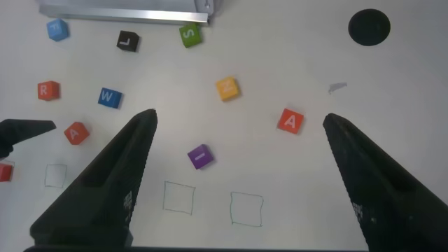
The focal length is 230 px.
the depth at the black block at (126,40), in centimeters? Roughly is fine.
39cm.
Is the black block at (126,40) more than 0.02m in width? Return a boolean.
True
